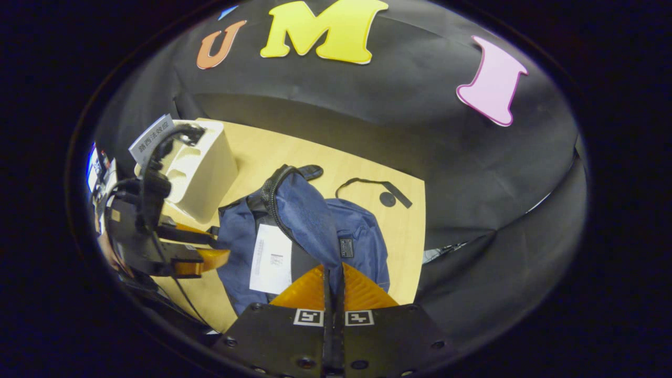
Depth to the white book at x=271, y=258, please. around 0.358 m
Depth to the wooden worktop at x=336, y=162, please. around 0.567 m
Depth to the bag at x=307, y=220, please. around 0.122 m
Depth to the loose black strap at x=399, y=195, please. around 0.527 m
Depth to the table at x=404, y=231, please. around 0.472 m
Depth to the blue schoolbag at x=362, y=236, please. around 0.398 m
